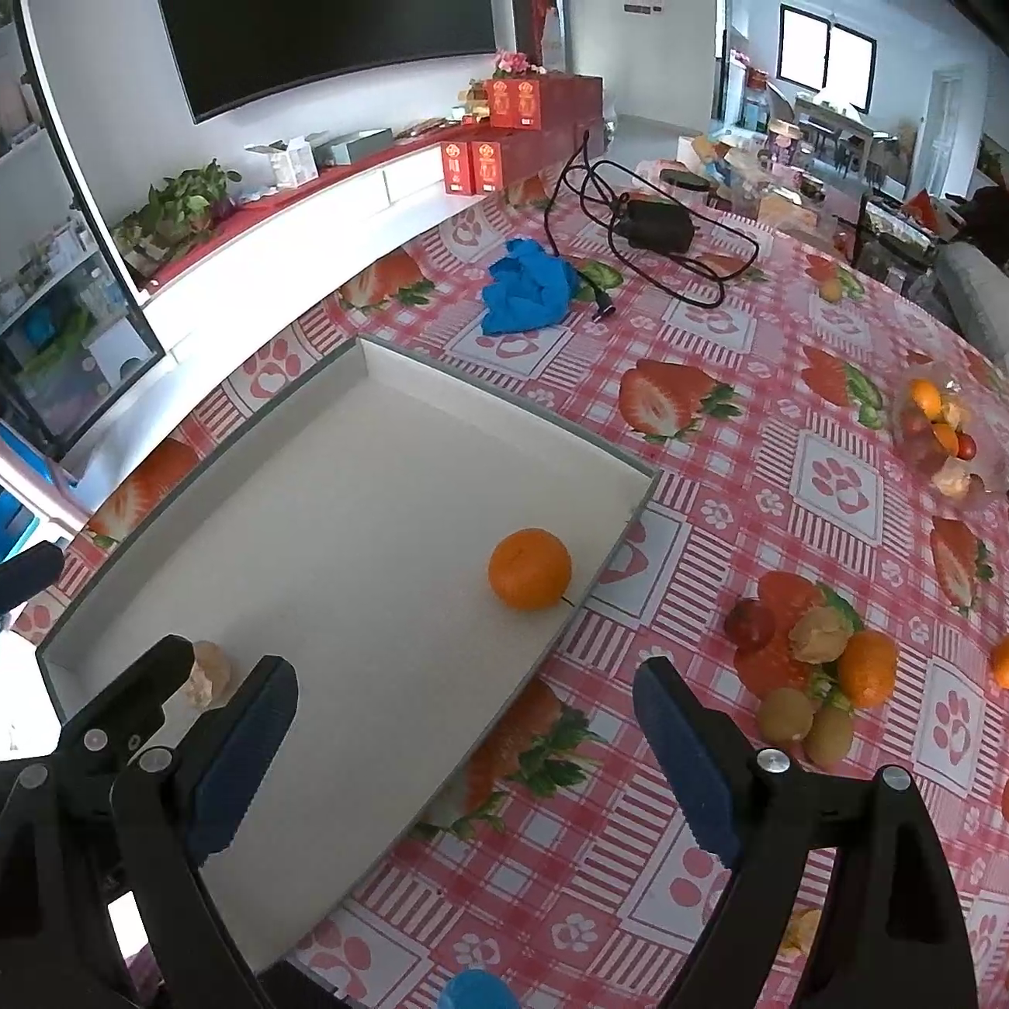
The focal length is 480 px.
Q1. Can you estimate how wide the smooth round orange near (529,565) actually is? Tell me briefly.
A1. I'd put it at 3.5 cm.

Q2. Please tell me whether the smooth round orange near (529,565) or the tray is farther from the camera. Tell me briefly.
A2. The tray is the farther one.

